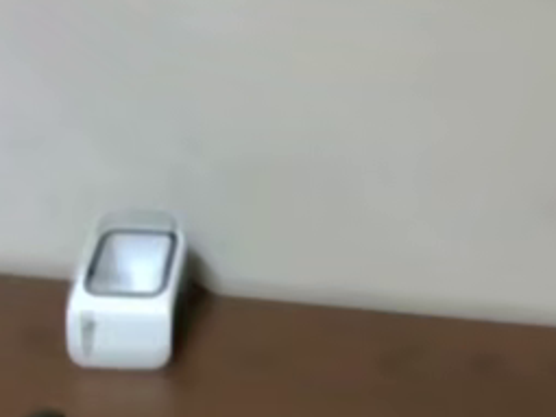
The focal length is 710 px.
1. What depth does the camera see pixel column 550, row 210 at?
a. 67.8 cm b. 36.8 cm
a
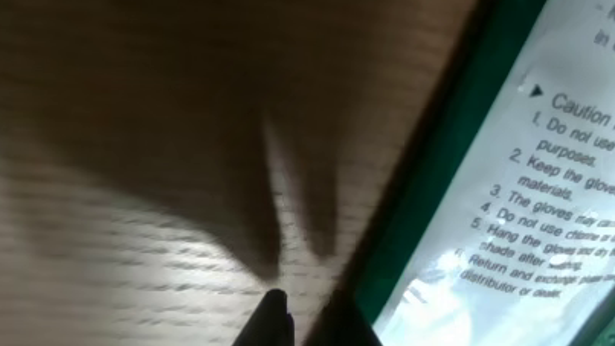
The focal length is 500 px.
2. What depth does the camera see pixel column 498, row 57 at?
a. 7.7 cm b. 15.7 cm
a
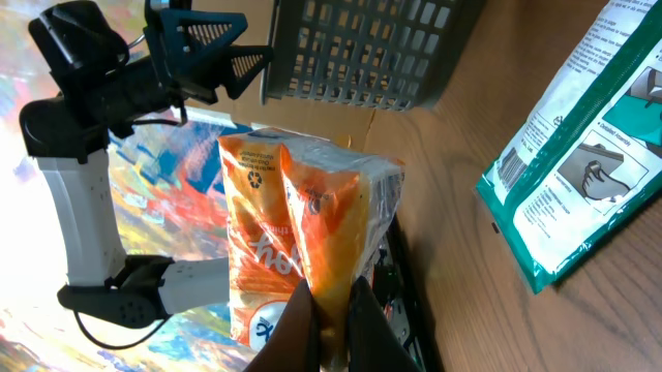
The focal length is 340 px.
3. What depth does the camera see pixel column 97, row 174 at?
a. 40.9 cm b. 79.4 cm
a
